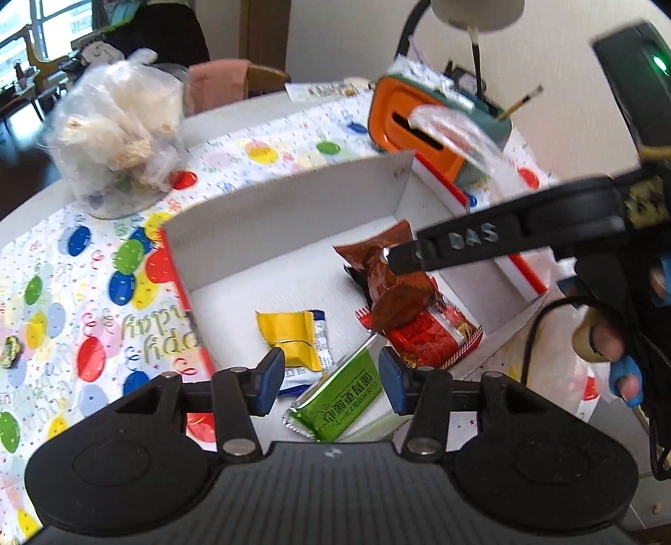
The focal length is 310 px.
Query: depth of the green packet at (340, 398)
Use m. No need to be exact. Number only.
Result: 0.25
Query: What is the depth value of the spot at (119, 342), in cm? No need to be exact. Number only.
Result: 27
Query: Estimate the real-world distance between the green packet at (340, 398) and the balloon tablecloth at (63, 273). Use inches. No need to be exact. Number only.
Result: 15
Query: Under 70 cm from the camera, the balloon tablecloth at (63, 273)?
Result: yes
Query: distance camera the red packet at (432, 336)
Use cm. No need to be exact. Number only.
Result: 29
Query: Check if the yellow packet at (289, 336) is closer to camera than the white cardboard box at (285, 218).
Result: yes
